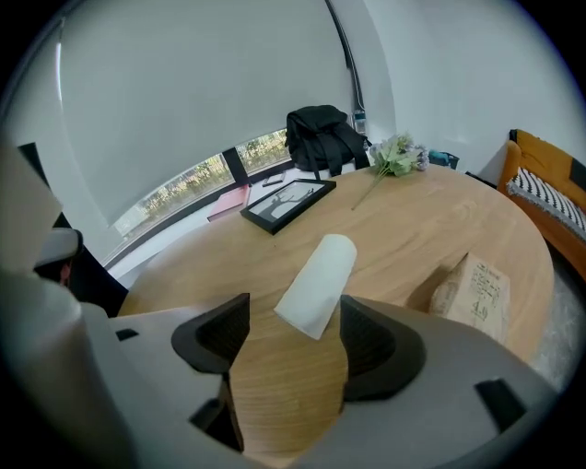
> What is the direct line distance between the backpack at 322,135 and the flower sprig at 394,158 (inches)? Just the number.
16.9
> If you measured straight from the spot at 271,334 to the spot at 292,145 with a ruler, what would you get (inches)? Just the number.
28.5
> Depth of the backpack at 322,135 minus depth of the flower sprig at 394,158 (inches)? Just the number.
12.1
> Estimate the camera's range to the spot at 198,209. I need it in inches. Just the number.
28.2
> What's the length of the vector from the spot at 357,231 to the spot at 317,204 (inches)? Just the number.
4.5
> Tell me how far into the scene the spot at 292,145 sits, measured from the camera. I need it in inches. Just the number.
24.0
> Is the distance from the camera to the spot at 357,231 smaller than the distance from the camera to the spot at 317,204? True or false?
true
